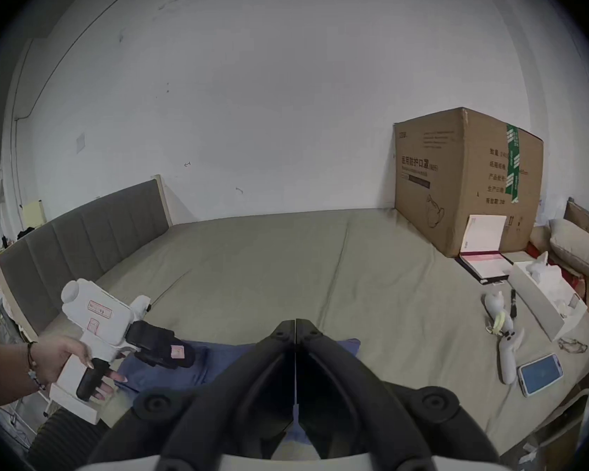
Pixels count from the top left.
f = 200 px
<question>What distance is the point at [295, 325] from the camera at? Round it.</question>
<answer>10cm</answer>
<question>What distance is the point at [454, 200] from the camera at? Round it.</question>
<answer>51cm</answer>
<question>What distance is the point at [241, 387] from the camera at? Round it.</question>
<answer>5cm</answer>
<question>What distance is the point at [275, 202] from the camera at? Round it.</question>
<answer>117cm</answer>
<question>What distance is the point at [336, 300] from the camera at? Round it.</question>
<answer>45cm</answer>
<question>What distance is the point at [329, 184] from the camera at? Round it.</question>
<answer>110cm</answer>
